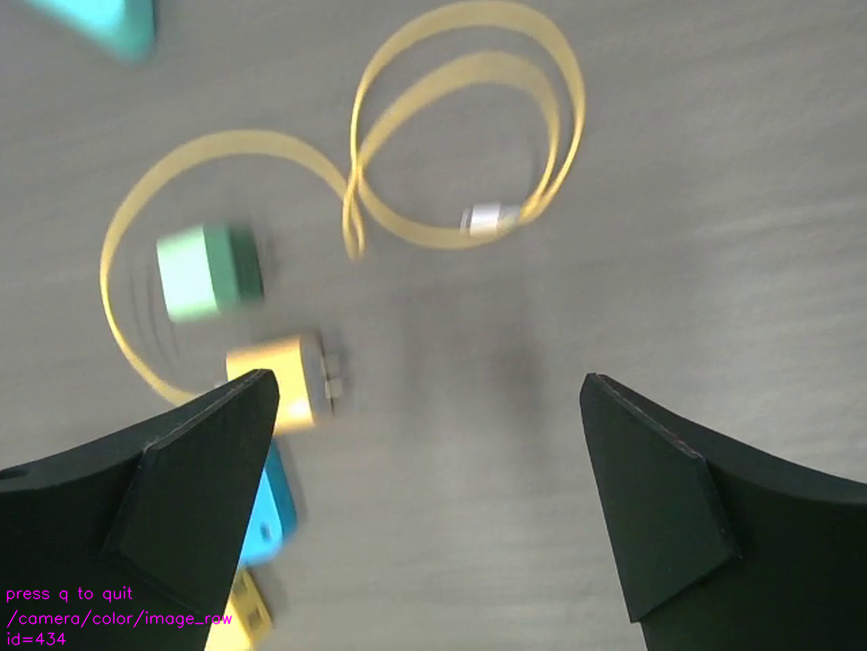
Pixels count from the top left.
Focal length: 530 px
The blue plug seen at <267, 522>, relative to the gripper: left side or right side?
Left.
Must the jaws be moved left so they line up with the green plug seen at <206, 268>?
Yes.
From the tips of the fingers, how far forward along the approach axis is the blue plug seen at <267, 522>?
17 mm.
